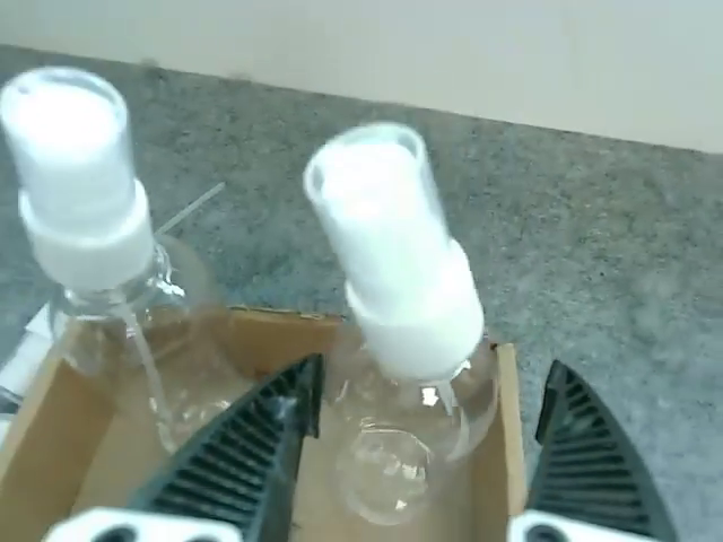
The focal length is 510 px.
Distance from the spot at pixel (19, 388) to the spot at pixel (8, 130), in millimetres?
150

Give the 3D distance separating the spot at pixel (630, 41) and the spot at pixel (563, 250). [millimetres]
111

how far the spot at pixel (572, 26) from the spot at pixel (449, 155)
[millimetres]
87

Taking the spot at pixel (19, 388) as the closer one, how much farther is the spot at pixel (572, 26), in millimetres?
67

